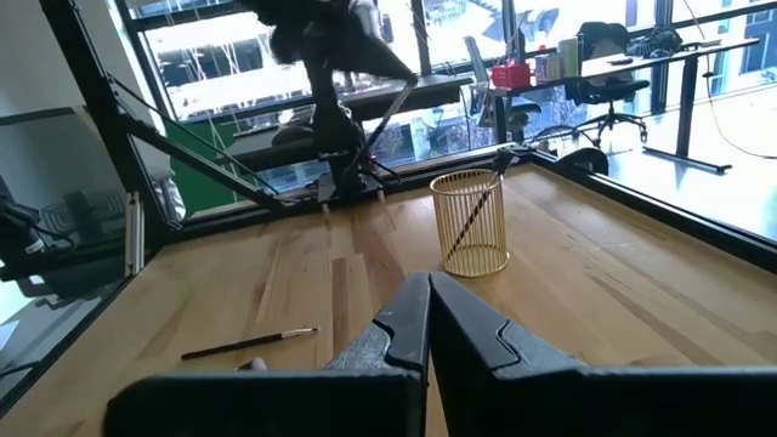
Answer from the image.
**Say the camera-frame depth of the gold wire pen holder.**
411 millimetres.

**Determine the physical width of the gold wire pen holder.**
69 millimetres.

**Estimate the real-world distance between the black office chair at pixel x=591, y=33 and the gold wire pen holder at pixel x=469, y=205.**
3191 millimetres.

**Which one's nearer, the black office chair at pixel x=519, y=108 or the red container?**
The red container.

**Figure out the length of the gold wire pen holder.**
123 millimetres.

